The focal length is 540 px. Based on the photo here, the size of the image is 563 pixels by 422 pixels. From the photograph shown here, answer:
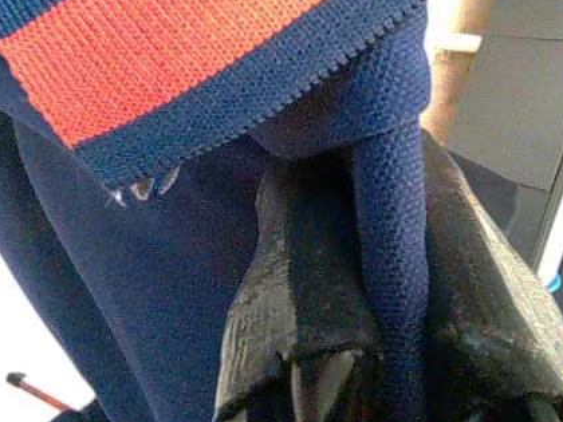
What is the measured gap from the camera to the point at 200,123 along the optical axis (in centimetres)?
6.0

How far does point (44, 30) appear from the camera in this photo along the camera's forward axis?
0.062 m

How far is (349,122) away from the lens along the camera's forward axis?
0.060 meters

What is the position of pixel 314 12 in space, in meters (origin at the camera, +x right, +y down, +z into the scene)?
(0.003, -0.021, 0.055)

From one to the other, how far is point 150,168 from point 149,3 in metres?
0.019

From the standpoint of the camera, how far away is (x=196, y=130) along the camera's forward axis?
6.1 cm

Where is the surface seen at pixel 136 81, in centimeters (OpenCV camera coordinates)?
(-1.6, -1.5, 6.1)

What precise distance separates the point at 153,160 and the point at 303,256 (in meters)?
0.021

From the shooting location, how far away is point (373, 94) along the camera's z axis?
0.059 m

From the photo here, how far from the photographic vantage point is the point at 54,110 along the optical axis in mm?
65

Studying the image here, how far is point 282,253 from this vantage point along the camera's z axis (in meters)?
0.064

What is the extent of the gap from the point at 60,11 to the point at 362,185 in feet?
0.131

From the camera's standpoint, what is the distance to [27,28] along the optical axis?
2.48 inches

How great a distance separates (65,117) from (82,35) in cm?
1.0

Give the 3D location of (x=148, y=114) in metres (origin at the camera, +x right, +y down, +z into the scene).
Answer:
(-0.015, -0.011, 0.061)

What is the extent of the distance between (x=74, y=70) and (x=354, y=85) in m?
0.033

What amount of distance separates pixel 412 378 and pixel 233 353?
19 mm

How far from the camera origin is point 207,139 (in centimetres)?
6.1
